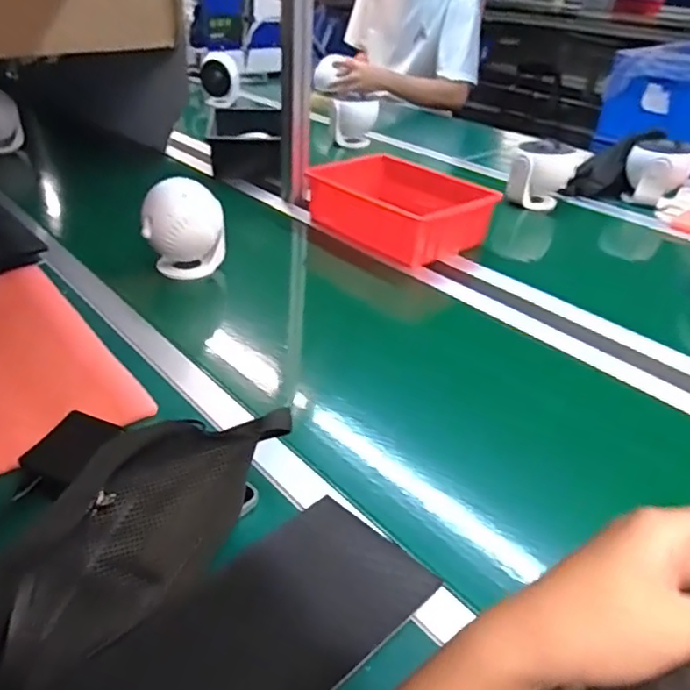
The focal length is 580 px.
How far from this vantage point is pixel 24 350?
2.212 feet

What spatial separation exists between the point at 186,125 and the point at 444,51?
0.94 meters

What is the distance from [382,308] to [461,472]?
12.51 inches

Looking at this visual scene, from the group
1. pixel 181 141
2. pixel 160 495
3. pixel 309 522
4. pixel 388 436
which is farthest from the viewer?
pixel 181 141

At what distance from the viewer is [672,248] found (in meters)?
1.35

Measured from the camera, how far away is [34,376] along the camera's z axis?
637mm

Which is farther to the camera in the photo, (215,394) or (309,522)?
(215,394)

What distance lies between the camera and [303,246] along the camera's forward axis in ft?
4.10

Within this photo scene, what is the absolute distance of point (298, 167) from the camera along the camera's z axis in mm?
1153

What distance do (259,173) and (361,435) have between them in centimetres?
62.4

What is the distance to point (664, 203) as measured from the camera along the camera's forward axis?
4.487 feet

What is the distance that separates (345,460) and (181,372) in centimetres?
25.9

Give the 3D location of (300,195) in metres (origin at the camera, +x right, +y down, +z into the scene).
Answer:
(-0.092, -0.277, 1.175)

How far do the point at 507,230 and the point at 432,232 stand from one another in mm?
375

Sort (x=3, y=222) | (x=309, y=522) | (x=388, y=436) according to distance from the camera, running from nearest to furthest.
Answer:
(x=309, y=522) < (x=3, y=222) < (x=388, y=436)

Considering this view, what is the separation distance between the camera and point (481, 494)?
975 mm

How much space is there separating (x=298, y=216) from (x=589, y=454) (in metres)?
0.70

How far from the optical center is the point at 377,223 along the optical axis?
102.4cm

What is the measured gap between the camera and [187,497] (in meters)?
0.44

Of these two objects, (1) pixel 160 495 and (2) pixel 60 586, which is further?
(1) pixel 160 495

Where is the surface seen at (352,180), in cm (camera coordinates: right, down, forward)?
(0.7, -30.1, 117.7)

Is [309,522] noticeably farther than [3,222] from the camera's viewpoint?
No

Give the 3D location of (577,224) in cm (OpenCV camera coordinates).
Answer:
(47.5, -23.4, 130.8)
